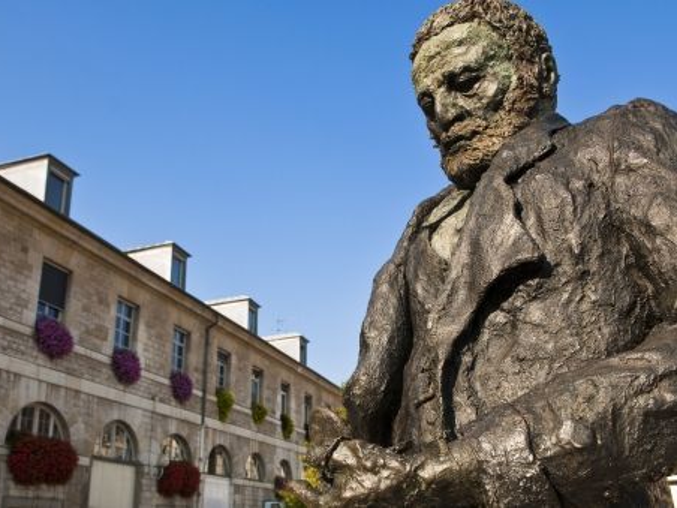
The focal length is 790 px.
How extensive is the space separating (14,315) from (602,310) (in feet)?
59.8

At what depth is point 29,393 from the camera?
59.7ft

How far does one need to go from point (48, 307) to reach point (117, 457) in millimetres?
4887

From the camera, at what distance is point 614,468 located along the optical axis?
1404 millimetres

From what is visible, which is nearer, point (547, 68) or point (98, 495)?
point (547, 68)

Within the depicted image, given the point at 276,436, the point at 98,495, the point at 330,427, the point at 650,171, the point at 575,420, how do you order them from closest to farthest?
1. the point at 575,420
2. the point at 650,171
3. the point at 330,427
4. the point at 98,495
5. the point at 276,436

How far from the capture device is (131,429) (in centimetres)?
2244

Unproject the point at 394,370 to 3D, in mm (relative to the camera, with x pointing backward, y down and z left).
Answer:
(-2228, 331, -159)

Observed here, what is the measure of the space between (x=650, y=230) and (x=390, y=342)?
817 mm

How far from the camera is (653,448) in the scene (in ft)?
4.67

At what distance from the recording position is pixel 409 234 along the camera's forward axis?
244cm

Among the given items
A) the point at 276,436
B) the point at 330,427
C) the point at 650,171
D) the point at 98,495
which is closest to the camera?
the point at 650,171

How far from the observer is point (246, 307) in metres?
35.2

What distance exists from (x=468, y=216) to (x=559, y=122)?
0.40 meters

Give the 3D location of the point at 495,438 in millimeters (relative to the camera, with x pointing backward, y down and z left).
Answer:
(-1410, 329, -279)

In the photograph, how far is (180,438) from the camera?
25427mm

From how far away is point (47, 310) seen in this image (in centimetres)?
1967

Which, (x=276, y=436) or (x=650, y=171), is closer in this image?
(x=650, y=171)

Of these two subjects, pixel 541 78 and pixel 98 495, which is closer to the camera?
pixel 541 78

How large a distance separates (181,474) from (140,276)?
20.7 ft

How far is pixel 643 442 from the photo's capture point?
1418mm

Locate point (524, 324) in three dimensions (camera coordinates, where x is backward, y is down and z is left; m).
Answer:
(-1.81, 0.16, -0.43)

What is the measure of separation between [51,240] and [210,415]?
10196mm
